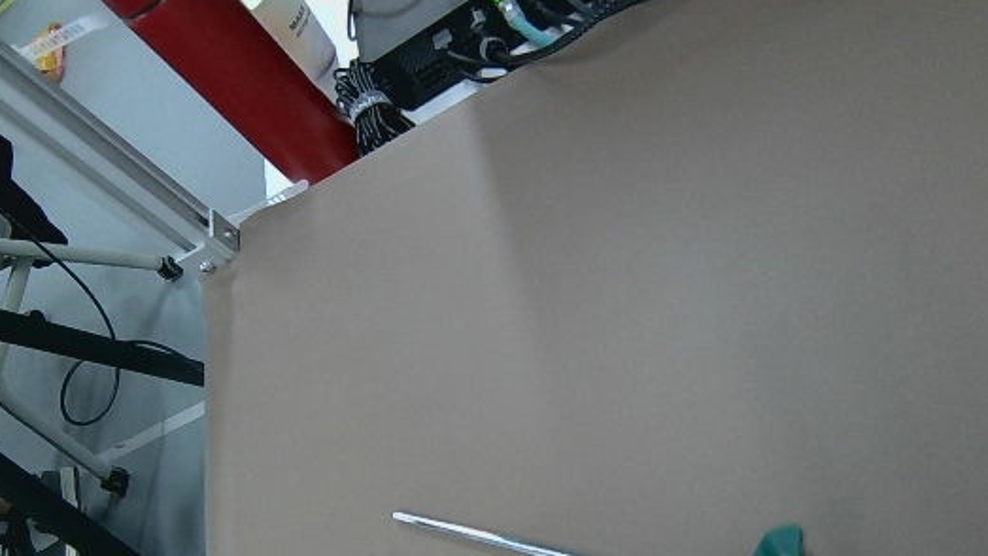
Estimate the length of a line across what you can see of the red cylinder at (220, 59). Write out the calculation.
Physical size ≈ 6.0 cm
Endpoints: (194, 87), (257, 21)
Size in the image = √((257 − 194)² + (87 − 21)²) = 91 px
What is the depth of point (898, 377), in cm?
35.1
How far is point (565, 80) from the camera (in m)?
0.511
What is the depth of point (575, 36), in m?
0.477
